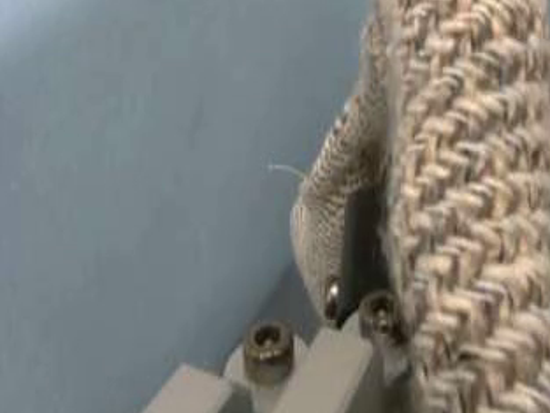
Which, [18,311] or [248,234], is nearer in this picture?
[18,311]

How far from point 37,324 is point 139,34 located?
0.204 metres

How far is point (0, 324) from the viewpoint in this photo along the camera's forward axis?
0.491 meters

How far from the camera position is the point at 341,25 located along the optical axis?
0.757 metres

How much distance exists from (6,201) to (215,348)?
281 millimetres

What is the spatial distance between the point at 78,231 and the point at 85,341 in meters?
0.080

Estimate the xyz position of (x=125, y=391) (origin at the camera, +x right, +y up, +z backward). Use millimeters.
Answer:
(-142, -136, -600)

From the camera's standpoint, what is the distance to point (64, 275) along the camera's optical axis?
52.6 cm

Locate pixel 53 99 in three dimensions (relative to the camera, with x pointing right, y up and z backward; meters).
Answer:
(-0.173, 0.065, -0.492)

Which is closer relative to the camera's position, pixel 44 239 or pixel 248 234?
pixel 44 239

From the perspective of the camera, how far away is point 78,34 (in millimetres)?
500

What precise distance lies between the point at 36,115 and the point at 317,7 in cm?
35.6

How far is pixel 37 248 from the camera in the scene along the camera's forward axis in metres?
0.504

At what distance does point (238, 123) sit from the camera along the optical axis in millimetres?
650

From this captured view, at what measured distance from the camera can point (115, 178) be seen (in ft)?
1.792

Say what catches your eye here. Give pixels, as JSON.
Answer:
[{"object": "rolled collar", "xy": [464, 109]}]

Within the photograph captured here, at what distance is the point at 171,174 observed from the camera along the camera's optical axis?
1.946 ft
